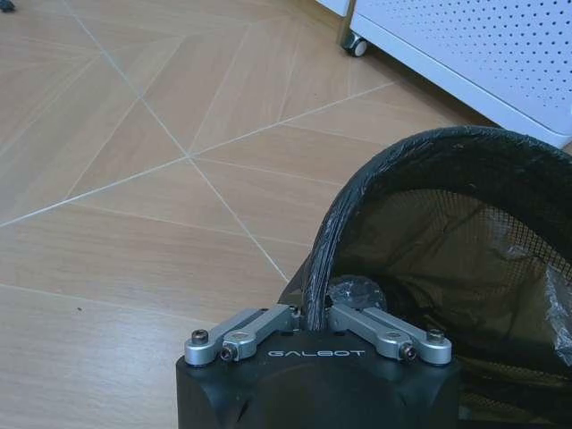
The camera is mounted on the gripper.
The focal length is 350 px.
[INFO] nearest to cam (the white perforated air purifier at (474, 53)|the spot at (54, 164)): spot at (54, 164)
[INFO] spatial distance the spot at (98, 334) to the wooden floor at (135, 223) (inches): 6.3
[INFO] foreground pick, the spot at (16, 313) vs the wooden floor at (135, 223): spot at (16, 313)
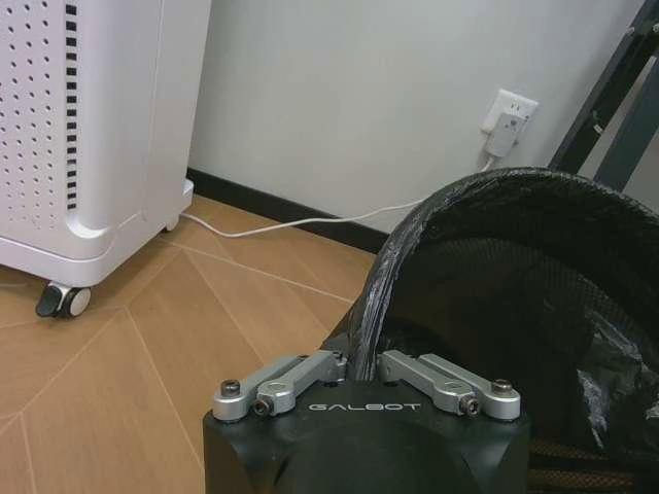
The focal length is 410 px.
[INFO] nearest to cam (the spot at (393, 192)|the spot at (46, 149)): spot at (46, 149)
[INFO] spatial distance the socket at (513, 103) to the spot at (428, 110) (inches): 6.4
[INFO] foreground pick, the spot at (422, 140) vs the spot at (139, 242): spot at (139, 242)
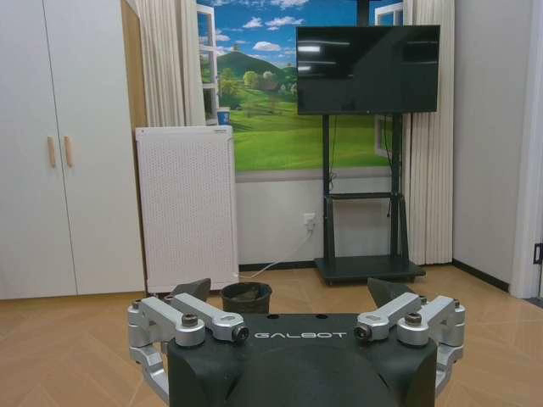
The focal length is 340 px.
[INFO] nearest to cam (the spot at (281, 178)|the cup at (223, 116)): cup at (223, 116)
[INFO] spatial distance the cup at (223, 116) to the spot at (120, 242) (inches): 38.4
